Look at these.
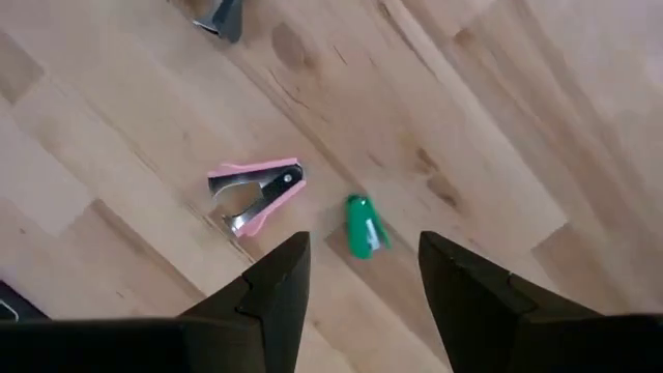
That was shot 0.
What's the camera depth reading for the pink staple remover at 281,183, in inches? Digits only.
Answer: 8.0
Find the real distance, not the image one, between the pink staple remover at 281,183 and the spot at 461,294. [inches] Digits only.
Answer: 5.6
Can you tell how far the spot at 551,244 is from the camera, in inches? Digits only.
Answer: 9.0
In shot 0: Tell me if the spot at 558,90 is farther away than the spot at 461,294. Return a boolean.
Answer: true
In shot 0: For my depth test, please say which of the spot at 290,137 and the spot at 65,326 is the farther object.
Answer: spot at 290,137
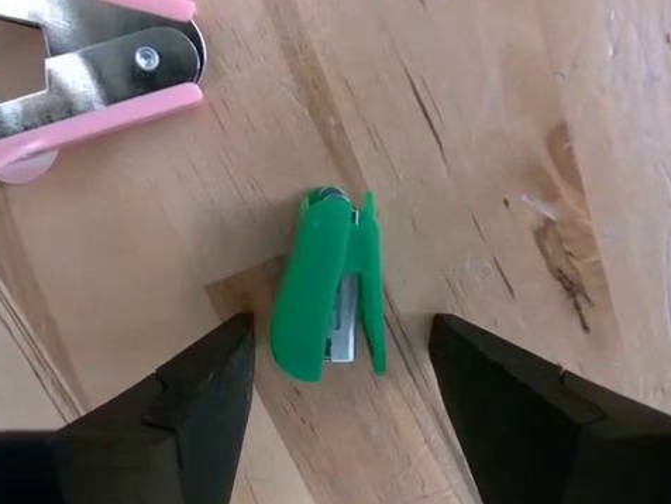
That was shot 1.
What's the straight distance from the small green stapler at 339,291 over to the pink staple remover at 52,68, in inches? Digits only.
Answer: 2.6
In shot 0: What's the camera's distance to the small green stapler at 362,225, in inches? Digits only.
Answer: 8.1
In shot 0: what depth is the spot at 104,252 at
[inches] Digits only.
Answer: 8.9
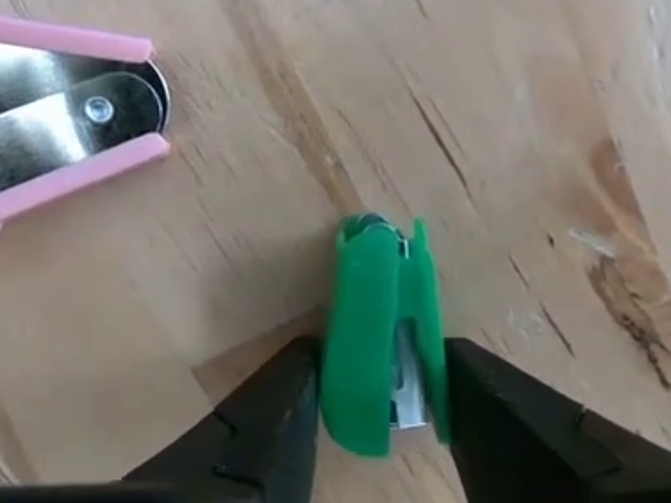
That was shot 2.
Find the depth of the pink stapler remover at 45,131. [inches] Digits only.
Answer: 3.4
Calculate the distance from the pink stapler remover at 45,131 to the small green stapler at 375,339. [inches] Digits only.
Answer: 2.3
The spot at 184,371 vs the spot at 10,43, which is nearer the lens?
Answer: spot at 10,43
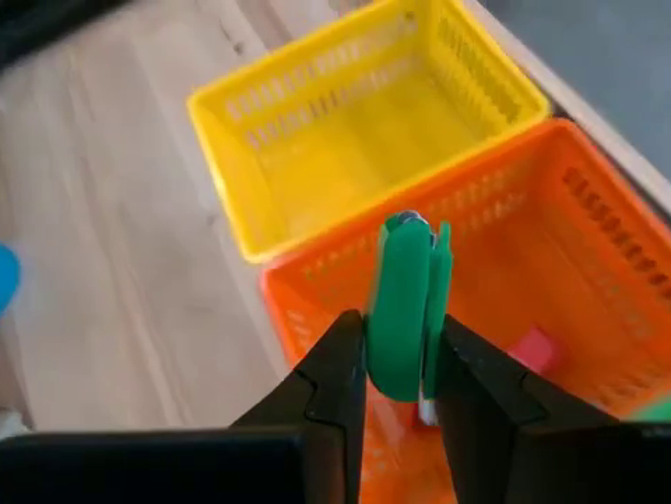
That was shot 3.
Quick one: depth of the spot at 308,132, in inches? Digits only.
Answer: 11.2
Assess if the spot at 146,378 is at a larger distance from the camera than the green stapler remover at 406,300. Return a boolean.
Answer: true
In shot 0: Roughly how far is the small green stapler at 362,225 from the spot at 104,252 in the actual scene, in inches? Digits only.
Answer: 7.0
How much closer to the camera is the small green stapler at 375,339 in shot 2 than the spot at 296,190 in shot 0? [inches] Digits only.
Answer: 4.6
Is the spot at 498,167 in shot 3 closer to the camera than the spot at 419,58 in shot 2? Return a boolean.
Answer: false
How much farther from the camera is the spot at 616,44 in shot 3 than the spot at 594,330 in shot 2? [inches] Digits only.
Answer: 39.4
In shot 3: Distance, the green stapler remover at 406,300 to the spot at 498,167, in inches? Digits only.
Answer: 5.3
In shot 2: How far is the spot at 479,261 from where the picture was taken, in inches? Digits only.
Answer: 4.1
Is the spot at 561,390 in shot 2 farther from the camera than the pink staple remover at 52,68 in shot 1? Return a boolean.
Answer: true
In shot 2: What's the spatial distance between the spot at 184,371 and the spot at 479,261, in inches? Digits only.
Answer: 2.3
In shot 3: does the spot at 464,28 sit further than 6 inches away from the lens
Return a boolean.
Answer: true
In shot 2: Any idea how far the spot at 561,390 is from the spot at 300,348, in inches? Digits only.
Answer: 2.0
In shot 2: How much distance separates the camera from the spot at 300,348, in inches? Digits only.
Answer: 3.8
